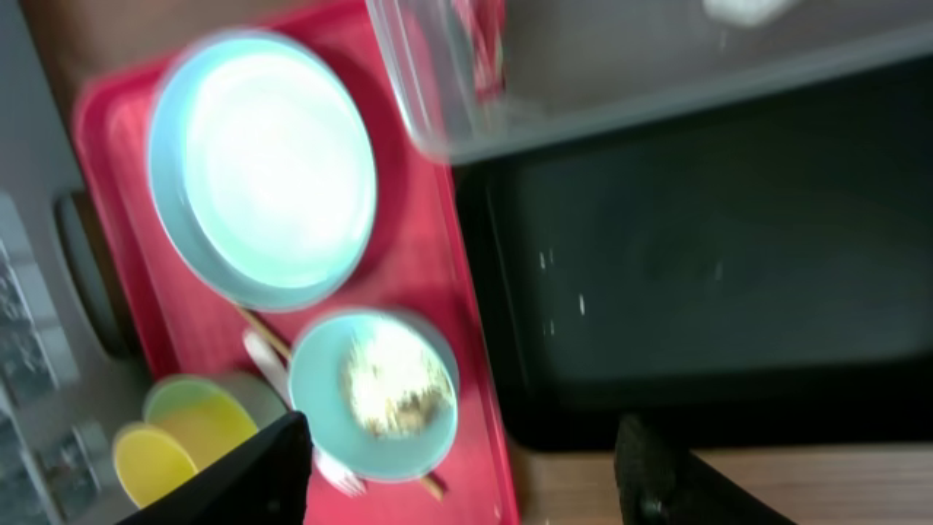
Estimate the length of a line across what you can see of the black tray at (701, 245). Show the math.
Real span ≈ 18.9 cm
Edges: (694, 115), (705, 445)
Span in the image = √((705 − 694)² + (445 − 115)²) = 330 px
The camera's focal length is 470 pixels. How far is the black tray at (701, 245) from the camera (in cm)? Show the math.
Distance = focal length × real span ÷ span in the image = 470 × 18.9 ÷ 330 = 26.9 cm
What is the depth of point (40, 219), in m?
0.366
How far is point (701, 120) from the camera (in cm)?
25.7
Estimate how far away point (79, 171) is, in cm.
39.4
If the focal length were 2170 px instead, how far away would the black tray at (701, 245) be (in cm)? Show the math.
Distance = focal length × real span ÷ span in the image = 2170 × 18.9 ÷ 330 = 124.3 cm
